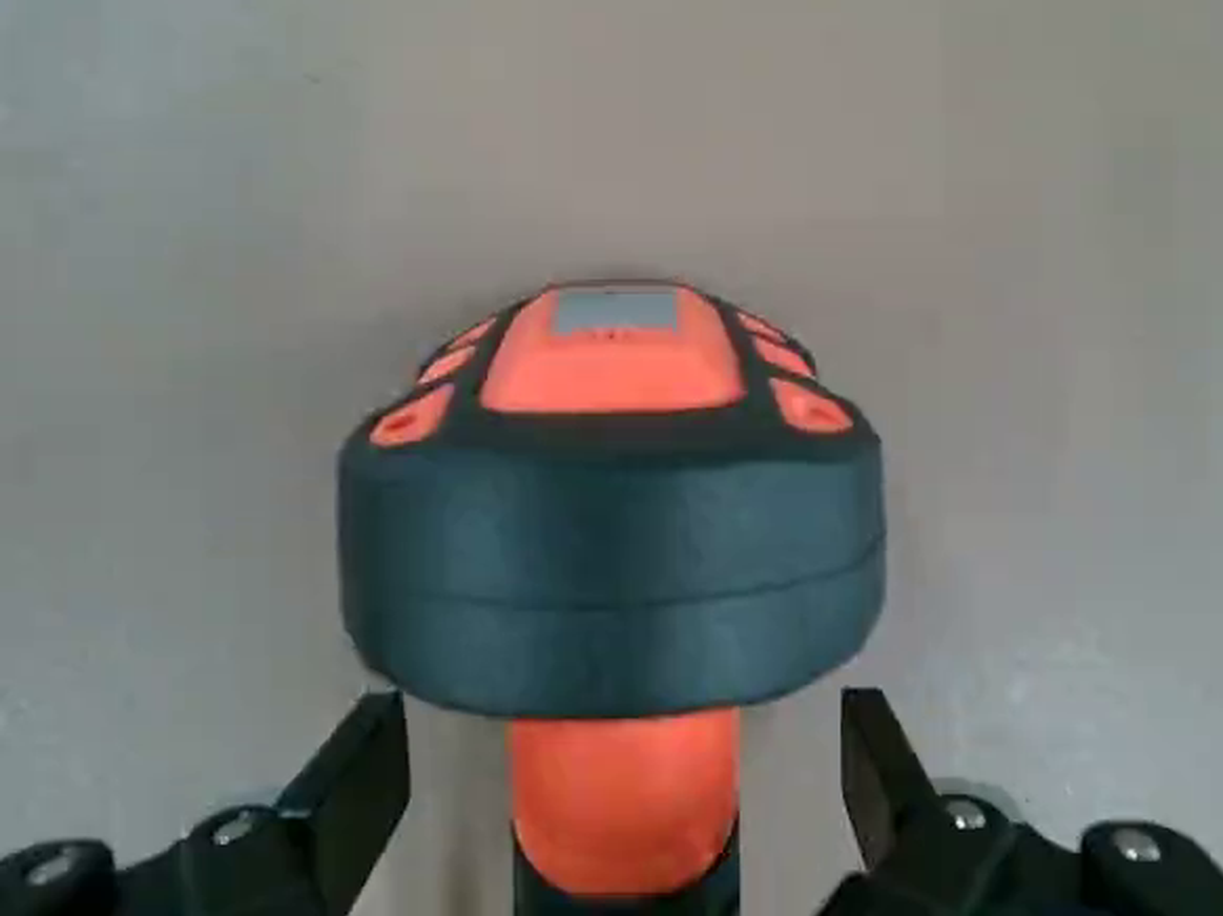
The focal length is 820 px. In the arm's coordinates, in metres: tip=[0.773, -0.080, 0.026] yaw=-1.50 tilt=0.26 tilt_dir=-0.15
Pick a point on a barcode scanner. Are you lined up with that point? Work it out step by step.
Barcode scanner: at (612, 522)
Going straight down, the gripper lands at: (630, 704)
Error right in the picture ≈ -0.002 m
Error up in the picture ≈ 0.034 m
Picture right, in the arm's axes = (cos(yaw), sin(yaw)) = (cos(-1.50), sin(-1.50)) = (0.071, -0.997)
Picture up, in the arm's axes = (-sin(yaw), cos(yaw)) = (0.997, 0.071)
Move = error right * picture right + error up * picture up = -0.002 * (0.071, -0.997) + 0.034 * (0.997, 0.071) = (0.034, 0.004) m
New position = tip + move = (0.773, -0.080) + (0.034, 0.004) = (0.807, -0.076) m
Length of the move = sqrt(0.034^2 + 0.004^2) = 0.034 m
Lined up (within 0.02 m)? 0.034 >= 0.02, so no
